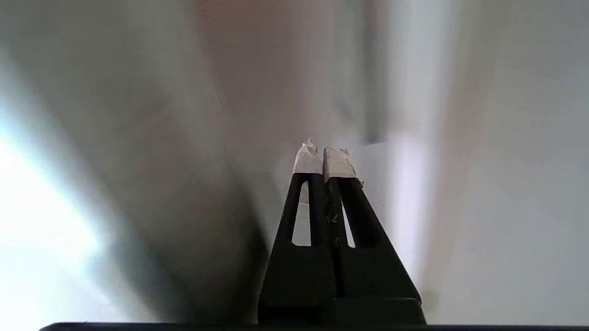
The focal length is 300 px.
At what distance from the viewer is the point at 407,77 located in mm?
550

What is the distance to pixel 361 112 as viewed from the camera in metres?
0.633
